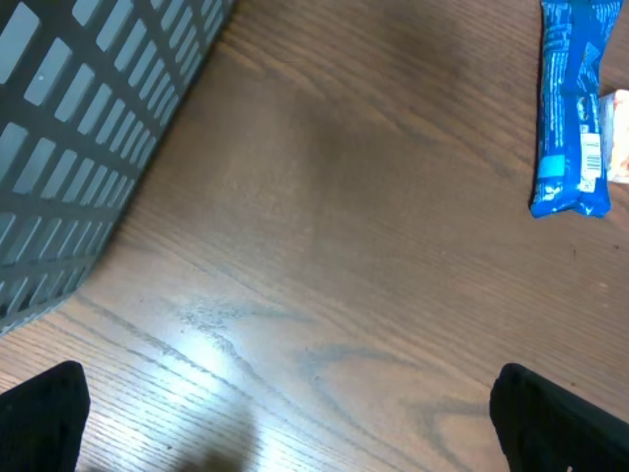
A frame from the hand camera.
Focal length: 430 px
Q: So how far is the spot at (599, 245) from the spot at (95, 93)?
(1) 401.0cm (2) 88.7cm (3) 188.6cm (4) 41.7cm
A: 4
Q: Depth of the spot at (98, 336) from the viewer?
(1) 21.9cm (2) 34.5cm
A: 2
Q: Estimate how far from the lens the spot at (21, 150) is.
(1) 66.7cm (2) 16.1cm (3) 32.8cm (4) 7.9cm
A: 2
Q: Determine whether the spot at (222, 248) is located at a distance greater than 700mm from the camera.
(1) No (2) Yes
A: 1
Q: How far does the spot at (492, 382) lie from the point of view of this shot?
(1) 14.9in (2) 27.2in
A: 1
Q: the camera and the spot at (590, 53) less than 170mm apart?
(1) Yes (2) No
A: 2
